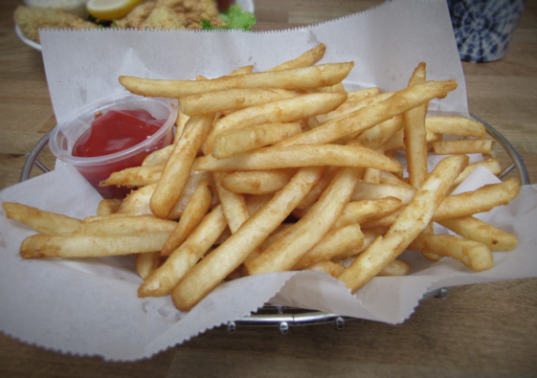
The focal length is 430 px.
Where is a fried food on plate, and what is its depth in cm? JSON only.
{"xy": [47, 21], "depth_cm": 32.7}
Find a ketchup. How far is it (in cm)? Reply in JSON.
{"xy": [118, 141], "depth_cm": 21.6}
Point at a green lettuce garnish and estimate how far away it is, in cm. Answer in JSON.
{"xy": [234, 19], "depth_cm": 35.1}
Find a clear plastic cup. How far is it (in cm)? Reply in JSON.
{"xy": [116, 159], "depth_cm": 20.8}
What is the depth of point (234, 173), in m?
0.157
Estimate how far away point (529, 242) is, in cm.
16.1
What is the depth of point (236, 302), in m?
0.144
